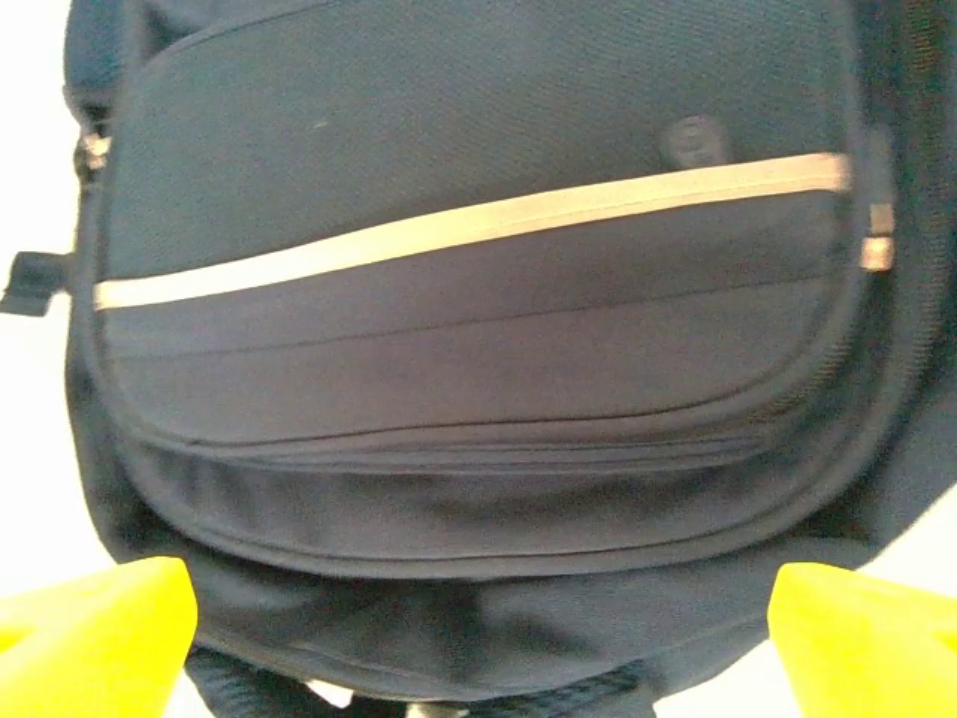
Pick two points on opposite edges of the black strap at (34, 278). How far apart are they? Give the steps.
Real size ≈ 3.7 cm
Endpoints: (31, 316), (37, 254)
Size in the image = sqrt((37 - 31)^2 + (316 - 254)^2) = 62 px
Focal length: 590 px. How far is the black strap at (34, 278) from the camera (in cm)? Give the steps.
Distance from the camera = focal length * real size / size in the image = 590 * 3.7 / 62 = 35.2 cm
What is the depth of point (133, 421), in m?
0.205
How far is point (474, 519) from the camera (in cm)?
16.6
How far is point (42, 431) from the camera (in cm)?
33.1
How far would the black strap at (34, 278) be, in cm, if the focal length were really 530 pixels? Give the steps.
Distance from the camera = focal length * real size / size in the image = 530 * 3.7 / 62 = 31.6 cm
